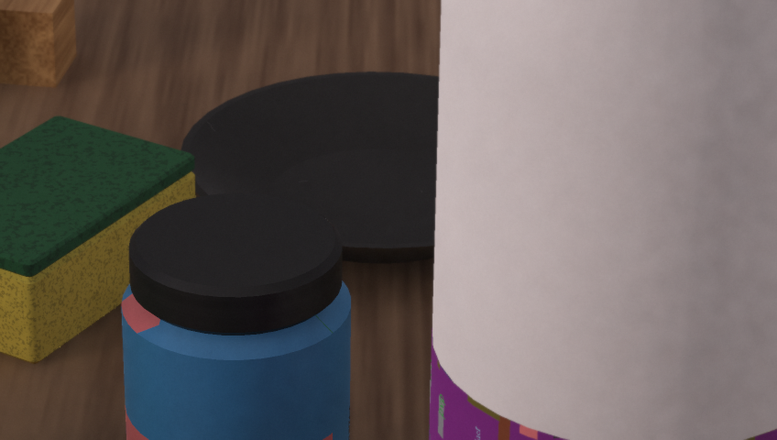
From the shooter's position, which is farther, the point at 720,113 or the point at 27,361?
the point at 27,361

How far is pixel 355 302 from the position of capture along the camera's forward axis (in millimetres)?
875

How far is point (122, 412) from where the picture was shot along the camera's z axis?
0.810m

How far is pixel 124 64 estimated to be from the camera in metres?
1.049

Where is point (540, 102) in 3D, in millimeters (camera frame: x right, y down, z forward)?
(29, -23, 483)

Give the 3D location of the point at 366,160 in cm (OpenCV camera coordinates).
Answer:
(-0.8, -2.3, 96.4)

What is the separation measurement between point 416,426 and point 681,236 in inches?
12.88

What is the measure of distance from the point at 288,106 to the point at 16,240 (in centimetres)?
17.7

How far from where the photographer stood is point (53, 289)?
830 mm

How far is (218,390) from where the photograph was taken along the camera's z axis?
685 mm

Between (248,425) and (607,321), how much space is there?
0.698ft

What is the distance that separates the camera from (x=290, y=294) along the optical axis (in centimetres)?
68.0

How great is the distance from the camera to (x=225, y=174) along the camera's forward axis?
0.932 m

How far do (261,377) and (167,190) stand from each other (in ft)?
0.672

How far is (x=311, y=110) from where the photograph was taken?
979 mm

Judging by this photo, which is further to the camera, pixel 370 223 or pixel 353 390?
pixel 370 223

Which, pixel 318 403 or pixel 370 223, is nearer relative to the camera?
pixel 318 403
